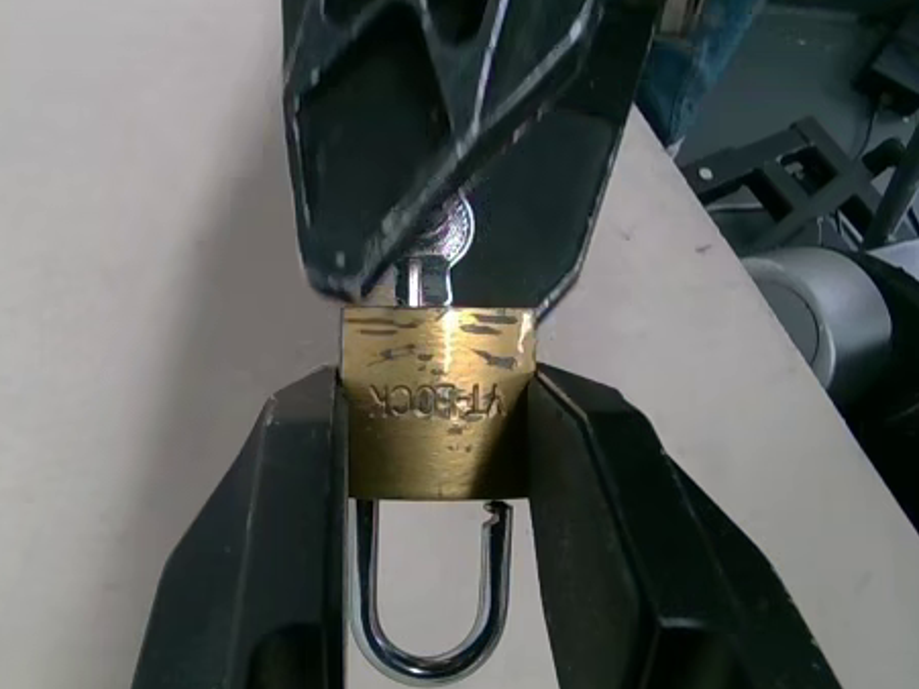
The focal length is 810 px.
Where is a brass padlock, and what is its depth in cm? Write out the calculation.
Position in the image: (435, 376)
Edge pixels: (438, 308), (438, 498)
Size in pixels = 498 − 308 = 190 px
True size ≈ 2.1 cm
Depth = focal length × true size ÷ size in pixels = 810 × 2.1 ÷ 190 = 9.0 cm
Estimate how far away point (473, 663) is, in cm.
9.9
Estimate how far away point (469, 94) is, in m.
0.074
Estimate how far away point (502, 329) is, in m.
0.093
